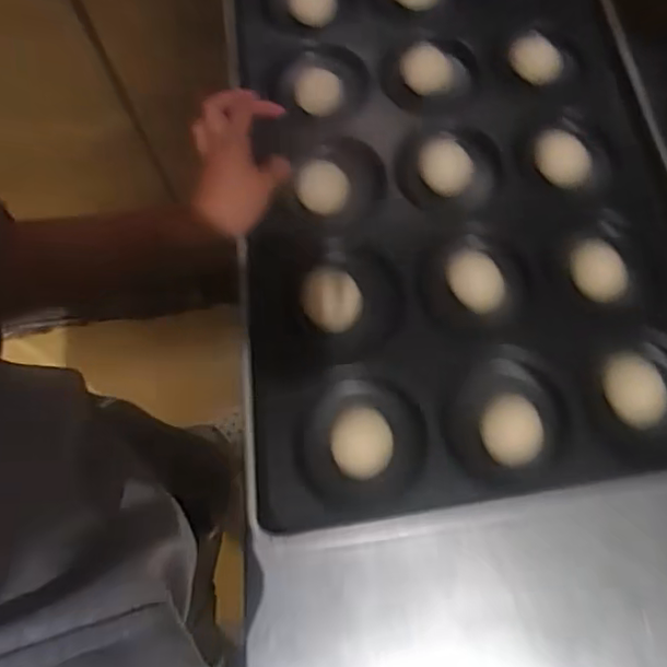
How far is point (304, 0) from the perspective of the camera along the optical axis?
0.639 meters

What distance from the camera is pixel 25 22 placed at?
75.0 centimetres

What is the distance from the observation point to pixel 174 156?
2.980 feet

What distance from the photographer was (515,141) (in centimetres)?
60.9

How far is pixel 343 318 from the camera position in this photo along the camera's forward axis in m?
0.537

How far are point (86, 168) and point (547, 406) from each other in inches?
27.99

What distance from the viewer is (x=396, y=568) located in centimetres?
54.9

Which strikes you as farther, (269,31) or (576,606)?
(269,31)

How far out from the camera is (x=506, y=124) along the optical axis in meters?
0.604

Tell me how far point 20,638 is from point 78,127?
2.552ft

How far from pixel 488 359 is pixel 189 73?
1.781 feet

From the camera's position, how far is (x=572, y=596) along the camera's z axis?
530mm

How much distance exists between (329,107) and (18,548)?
1.551 feet

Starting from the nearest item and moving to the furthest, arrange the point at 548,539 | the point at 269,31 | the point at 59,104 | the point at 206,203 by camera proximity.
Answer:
the point at 206,203, the point at 548,539, the point at 269,31, the point at 59,104

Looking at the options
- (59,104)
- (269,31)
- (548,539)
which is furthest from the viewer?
(59,104)

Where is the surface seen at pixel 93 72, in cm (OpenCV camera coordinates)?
(-30.4, -33.7, 80.8)

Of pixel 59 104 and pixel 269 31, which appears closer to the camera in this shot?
pixel 269 31

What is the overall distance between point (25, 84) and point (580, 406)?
2.506ft

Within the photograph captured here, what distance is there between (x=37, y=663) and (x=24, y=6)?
0.746 metres

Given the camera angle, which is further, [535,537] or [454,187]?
[454,187]

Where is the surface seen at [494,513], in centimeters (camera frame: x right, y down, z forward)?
(11.6, 12.2, 47.1)

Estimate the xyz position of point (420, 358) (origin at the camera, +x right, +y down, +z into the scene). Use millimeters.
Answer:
(74, 17, 534)

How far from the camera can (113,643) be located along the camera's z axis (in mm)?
254
